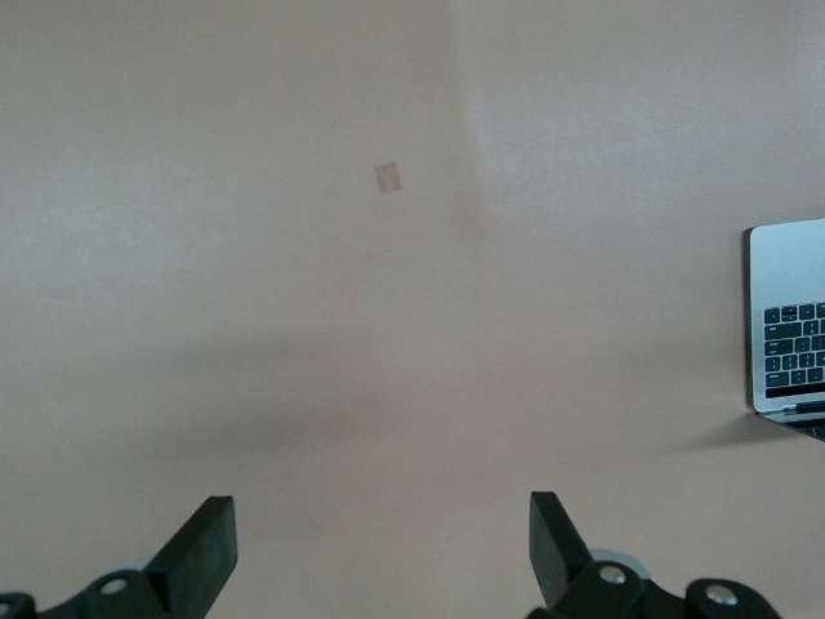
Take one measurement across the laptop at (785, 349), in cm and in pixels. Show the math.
Actual span ≈ 22.3 cm
Edges: (785, 223), (785, 424)
Span in the image = 424 − 223 = 201 px
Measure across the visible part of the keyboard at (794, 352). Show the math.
Actual span ≈ 10.2 cm
Edges: (794, 306), (794, 395)
Span in the image = 395 − 306 = 89 px
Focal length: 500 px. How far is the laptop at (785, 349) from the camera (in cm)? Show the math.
Distance = focal length × actual span / span in the image = 500 × 22.3 / 201 = 55.5 cm
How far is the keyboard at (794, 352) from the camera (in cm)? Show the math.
Distance = focal length × actual span / span in the image = 500 × 10.2 / 89 = 57.3 cm
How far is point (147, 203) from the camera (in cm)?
54.0
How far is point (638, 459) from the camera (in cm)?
57.9
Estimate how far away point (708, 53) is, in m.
0.514
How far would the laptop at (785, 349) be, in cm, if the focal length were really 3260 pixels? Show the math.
Distance = focal length × actual span / span in the image = 3260 × 22.3 / 201 = 361.7 cm
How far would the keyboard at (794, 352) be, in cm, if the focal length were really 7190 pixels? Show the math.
Distance = focal length × actual span / span in the image = 7190 × 10.2 / 89 = 824.0 cm
